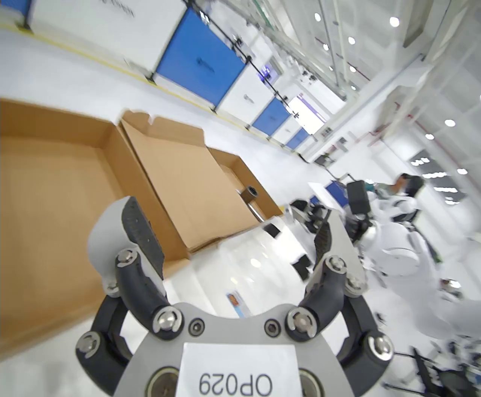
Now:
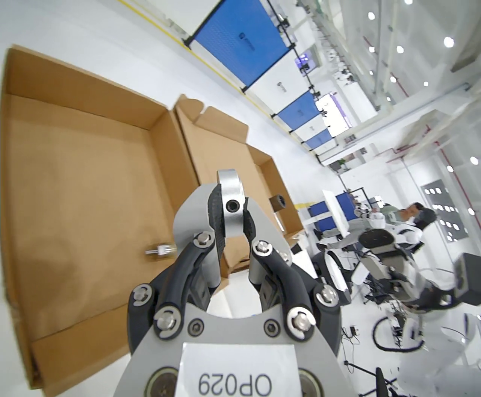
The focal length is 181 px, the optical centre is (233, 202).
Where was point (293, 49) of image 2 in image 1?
[250, 63]
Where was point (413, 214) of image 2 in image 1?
[402, 185]
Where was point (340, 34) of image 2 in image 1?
[293, 41]
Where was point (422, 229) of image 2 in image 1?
[414, 196]
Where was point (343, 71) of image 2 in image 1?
[304, 73]
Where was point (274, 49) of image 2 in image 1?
[232, 67]
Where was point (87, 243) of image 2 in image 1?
[40, 249]
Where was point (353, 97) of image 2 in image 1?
[319, 94]
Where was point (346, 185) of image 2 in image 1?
[335, 175]
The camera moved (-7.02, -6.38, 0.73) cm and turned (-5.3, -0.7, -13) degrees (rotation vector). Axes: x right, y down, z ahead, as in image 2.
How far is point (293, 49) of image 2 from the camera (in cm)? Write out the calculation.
In image 1: (250, 63)
Lens distortion: too large to triangulate
Estimated depth ≈ 296.8 cm
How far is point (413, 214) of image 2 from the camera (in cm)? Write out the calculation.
In image 1: (402, 185)
Lens distortion: too large to triangulate
Estimated depth ≈ 216.8 cm
